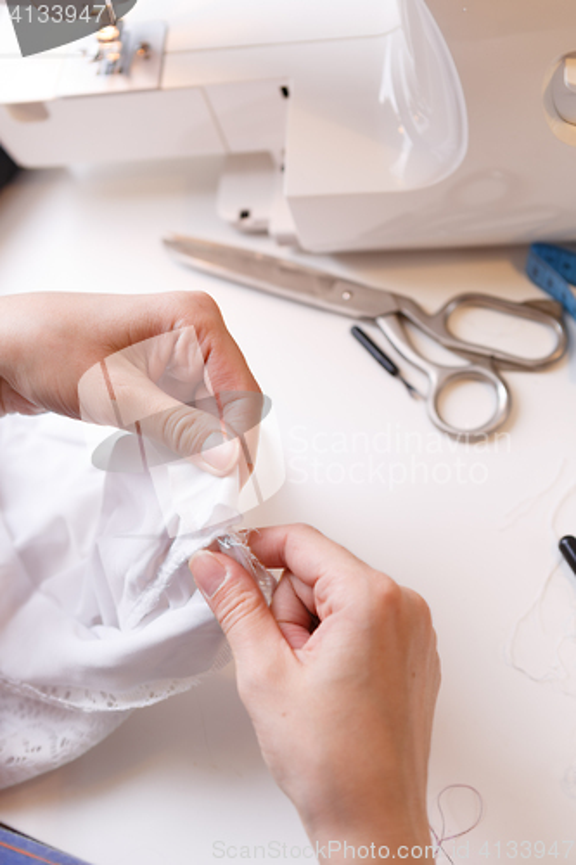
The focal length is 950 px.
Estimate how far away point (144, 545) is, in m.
0.431
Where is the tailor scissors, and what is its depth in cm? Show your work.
Pixel: (390, 319)
Edges: (165, 239), (542, 367)
Size in the image = √((542 − 165)² + (367 − 239)²) = 398 px
Physical size ≈ 22.0 cm
Distance from the camera = focal length × physical size ÷ size in the image = 950 × 22.0 ÷ 398 = 52.5 cm
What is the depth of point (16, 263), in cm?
59.5
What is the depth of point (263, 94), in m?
0.517
